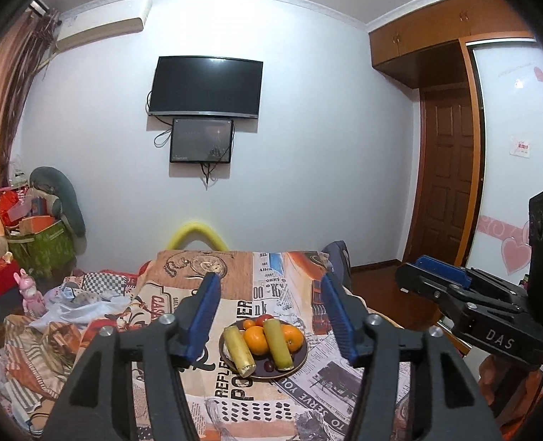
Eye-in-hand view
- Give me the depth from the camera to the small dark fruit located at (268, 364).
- ~14.8 inches
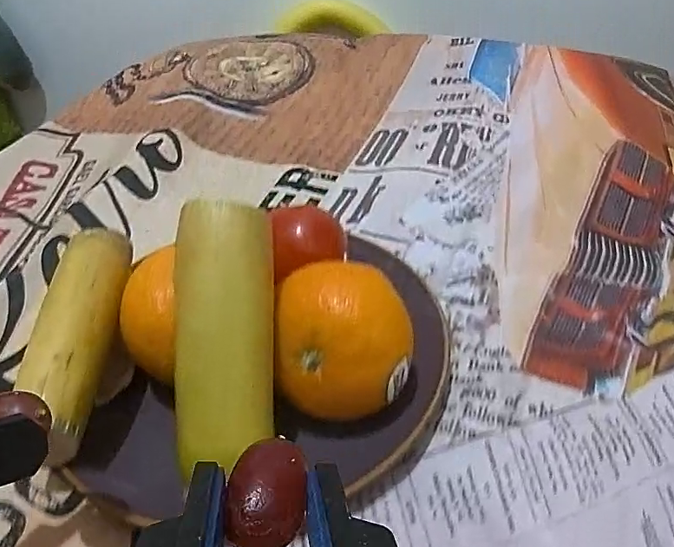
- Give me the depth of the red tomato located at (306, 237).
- ~10.0 inches
